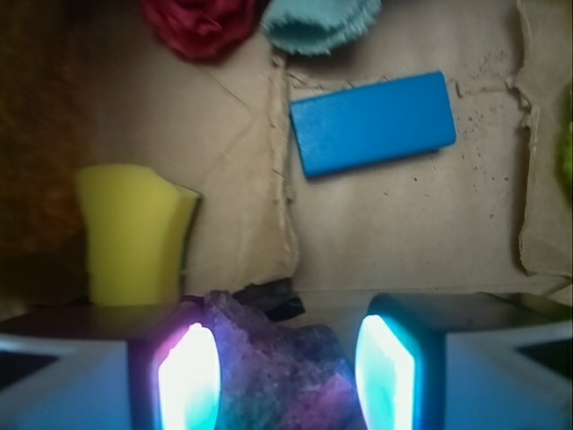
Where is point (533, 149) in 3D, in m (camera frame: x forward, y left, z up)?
(0.115, -0.110, 0.029)

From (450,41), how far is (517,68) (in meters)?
0.03

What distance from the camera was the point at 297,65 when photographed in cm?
12.7

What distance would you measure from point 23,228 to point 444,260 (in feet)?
0.57

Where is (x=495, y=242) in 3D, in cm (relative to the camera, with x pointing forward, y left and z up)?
(12.4, -9.8, -1.0)

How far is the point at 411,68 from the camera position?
12.5 cm

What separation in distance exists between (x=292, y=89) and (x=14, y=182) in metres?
0.12

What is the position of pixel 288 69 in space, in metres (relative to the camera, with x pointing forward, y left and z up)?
(0.127, -0.007, 0.065)

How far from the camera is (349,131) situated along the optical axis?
114mm

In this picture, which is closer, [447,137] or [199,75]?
[447,137]

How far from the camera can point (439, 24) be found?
0.400 feet

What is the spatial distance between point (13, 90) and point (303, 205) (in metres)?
0.12

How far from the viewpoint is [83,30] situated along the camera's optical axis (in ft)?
0.42

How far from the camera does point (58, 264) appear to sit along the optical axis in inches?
4.78

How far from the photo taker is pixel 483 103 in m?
0.12

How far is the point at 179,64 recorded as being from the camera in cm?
13.2

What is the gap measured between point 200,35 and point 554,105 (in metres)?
0.15

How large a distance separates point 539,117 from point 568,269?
6.8 cm

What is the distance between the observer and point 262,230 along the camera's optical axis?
0.403ft
